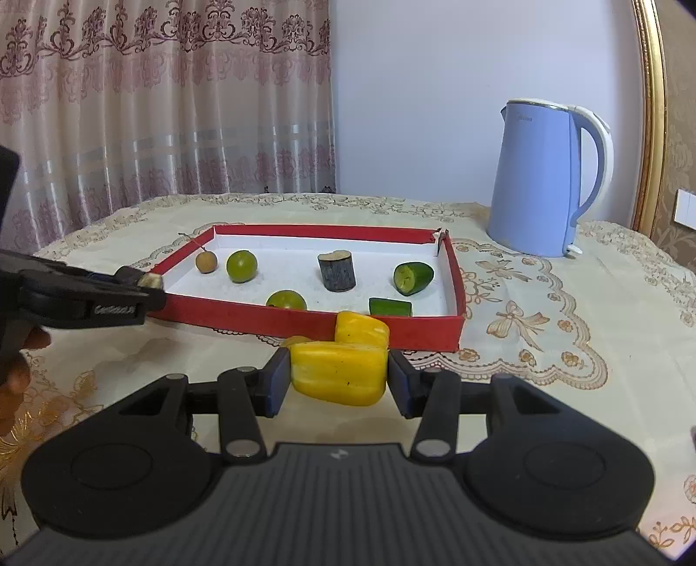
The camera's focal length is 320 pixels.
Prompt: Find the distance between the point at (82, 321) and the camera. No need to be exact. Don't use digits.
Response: twelve centimetres

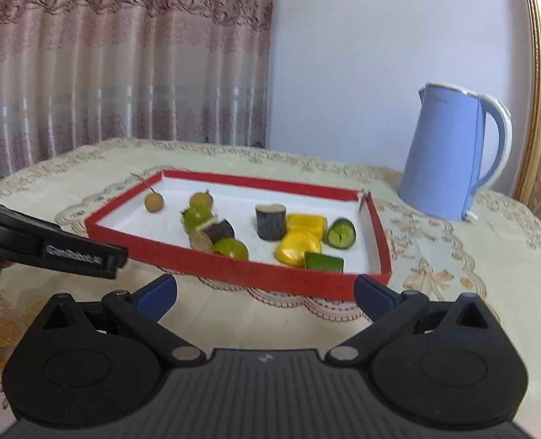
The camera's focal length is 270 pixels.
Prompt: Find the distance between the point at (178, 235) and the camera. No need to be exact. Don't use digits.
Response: thirty centimetres

